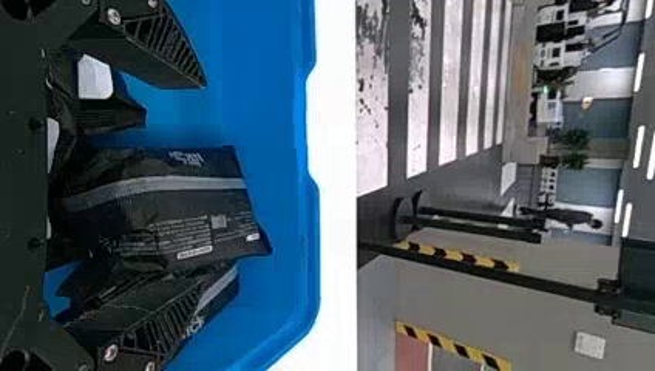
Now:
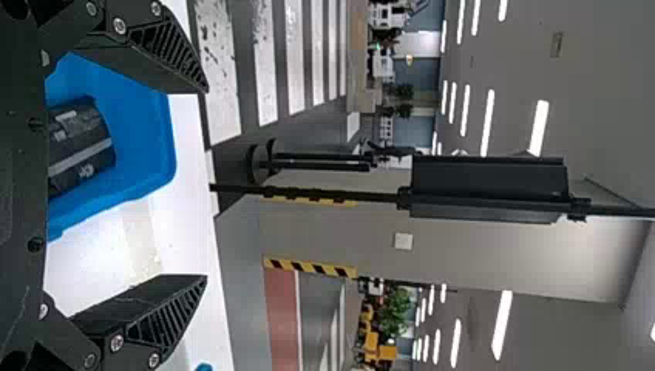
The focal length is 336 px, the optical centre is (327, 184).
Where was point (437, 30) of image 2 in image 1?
[628, 65]
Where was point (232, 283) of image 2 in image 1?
[361, 347]
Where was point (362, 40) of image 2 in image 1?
[525, 84]
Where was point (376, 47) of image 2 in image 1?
[542, 89]
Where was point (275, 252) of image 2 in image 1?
[412, 320]
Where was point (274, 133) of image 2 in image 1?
[421, 186]
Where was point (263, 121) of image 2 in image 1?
[411, 172]
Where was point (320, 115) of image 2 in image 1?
[472, 166]
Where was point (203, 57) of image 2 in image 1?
[357, 109]
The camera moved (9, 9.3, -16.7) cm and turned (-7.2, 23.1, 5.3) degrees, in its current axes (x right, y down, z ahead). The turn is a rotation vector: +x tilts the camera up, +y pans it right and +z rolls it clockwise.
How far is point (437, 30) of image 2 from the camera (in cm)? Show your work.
Match in image 1: (628, 65)
Lens distortion: small
With the camera's turn undone = (628, 65) rotated by (7.2, -23.1, -5.3) degrees = (439, 29)
Parallax in x = 439 - 437 = 2 px, too small to triangulate
Depth by eye ≈ 1153.5 cm
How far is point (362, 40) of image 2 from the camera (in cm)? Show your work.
Match in image 1: (525, 84)
Lens distortion: small
With the camera's turn undone = (525, 84) rotated by (7.2, -23.1, -5.3) degrees = (365, 42)
Parallax in x = 365 - 362 = 3 px, too small to triangulate
Depth by eye ≈ 682.7 cm
